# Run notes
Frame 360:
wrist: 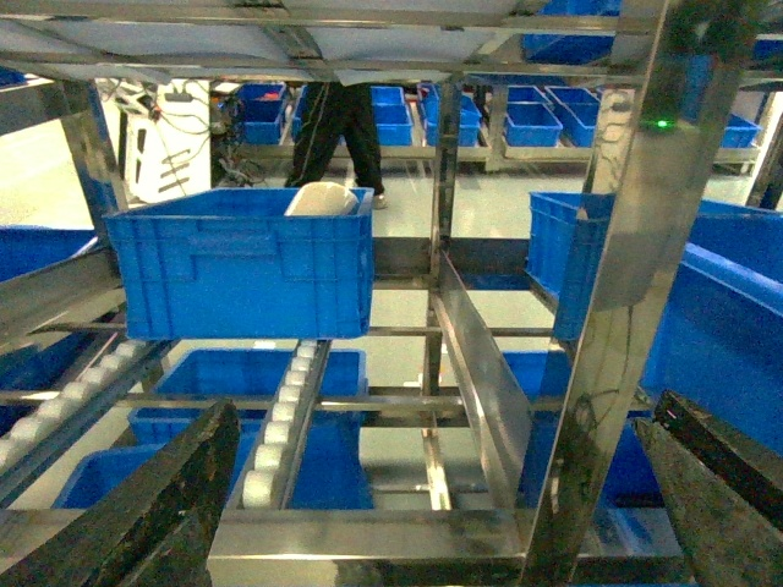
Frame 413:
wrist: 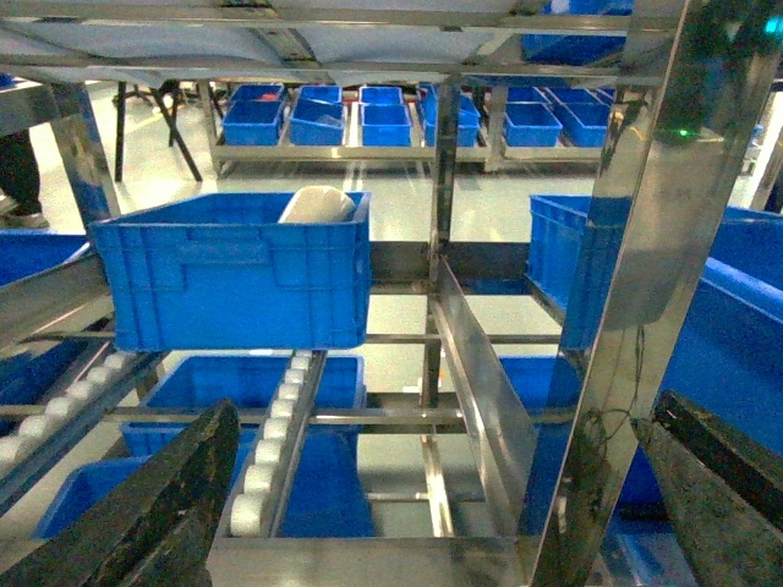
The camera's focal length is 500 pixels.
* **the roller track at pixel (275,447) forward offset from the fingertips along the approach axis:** 24.3 centimeters
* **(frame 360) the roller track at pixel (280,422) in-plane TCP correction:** 12.5 centimeters to the left, 27.0 centimeters down
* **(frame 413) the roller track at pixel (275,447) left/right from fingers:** 12.2 centimeters to the left
